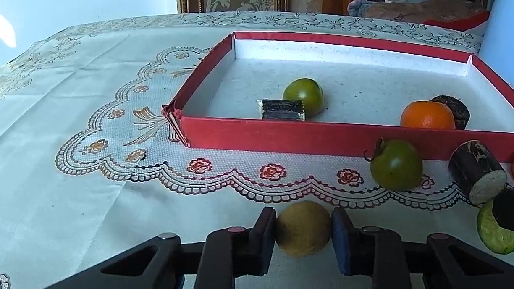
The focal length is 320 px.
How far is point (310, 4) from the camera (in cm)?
121.0
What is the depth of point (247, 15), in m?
0.590
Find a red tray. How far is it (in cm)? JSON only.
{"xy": [348, 138], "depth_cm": 21.6}
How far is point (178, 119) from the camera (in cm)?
20.5
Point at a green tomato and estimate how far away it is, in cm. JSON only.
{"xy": [395, 165], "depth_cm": 18.9}
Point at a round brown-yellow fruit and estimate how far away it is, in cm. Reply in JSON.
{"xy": [302, 237], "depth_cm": 13.5}
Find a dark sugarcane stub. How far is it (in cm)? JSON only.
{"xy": [477, 172], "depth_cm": 18.4}
